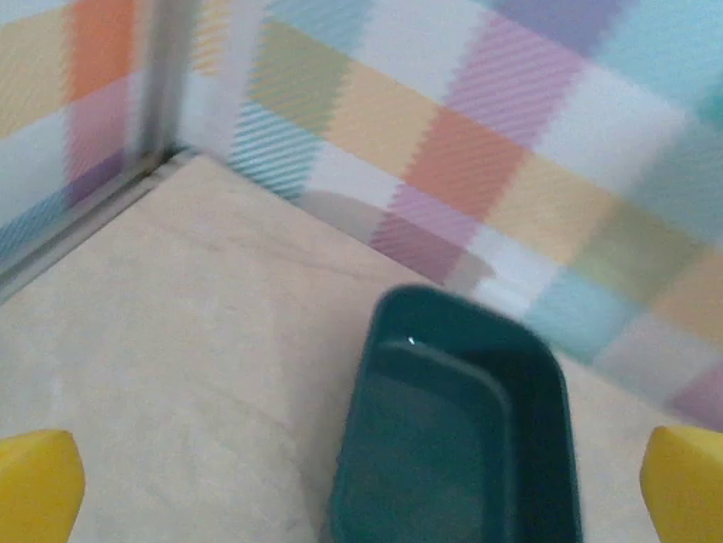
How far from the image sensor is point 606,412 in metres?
0.532

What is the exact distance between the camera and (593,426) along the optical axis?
0.513 metres

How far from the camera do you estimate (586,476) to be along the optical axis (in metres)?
0.472

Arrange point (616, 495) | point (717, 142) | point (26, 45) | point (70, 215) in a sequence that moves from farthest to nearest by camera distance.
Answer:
point (70, 215), point (616, 495), point (717, 142), point (26, 45)

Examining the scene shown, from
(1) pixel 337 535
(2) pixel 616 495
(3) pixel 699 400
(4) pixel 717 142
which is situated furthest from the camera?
(3) pixel 699 400

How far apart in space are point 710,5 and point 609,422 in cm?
35.5

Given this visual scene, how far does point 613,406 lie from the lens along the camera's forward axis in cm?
53.9

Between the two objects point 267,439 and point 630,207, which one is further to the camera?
point 630,207

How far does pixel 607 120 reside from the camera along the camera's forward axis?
449 millimetres

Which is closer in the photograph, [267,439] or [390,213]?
[267,439]

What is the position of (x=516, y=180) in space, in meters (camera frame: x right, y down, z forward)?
(0.140, -0.082, 0.504)

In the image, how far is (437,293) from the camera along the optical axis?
1.545 feet

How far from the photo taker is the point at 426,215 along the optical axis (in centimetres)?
55.6

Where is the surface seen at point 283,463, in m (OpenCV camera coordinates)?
(-0.054, 0.132, 0.392)

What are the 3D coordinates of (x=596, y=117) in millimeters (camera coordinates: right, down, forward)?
(191, -125, 451)

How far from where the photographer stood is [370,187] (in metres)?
0.559

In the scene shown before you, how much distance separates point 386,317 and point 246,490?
17.5 centimetres

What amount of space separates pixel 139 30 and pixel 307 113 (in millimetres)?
167

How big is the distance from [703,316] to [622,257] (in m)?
0.096

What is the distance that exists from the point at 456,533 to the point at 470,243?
267mm

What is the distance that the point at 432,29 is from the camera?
45.1 cm

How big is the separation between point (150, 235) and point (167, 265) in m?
0.037

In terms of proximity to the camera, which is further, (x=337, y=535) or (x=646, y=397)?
(x=646, y=397)
